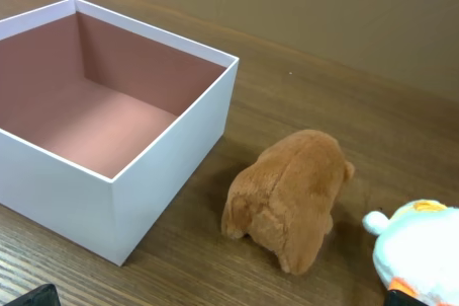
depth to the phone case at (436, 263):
Not in view.
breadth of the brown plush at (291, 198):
0.076 metres.
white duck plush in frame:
True.
